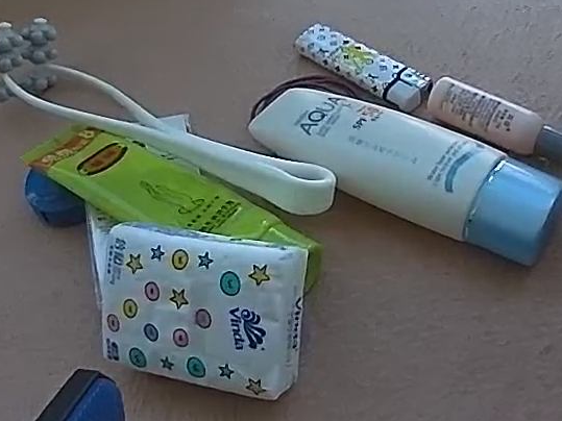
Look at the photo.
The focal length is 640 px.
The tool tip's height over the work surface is 10.5 cm.
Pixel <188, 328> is 3.2 cm above the work surface.
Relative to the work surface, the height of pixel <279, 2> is 0.0 cm.
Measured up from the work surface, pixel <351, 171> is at 2.3 cm.
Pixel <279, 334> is 3.2 cm above the work surface.
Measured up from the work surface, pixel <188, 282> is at 4.3 cm.
